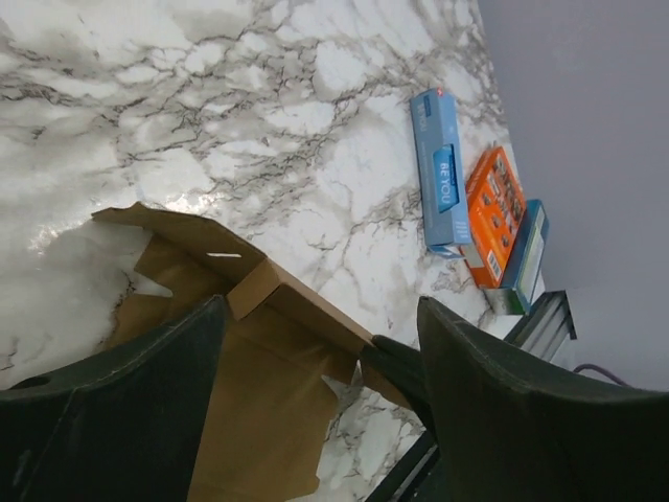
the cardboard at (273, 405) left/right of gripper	Left
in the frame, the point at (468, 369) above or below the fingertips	Below
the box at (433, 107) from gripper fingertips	328 millimetres
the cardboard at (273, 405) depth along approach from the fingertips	12 millimetres
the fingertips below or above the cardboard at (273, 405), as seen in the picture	Above
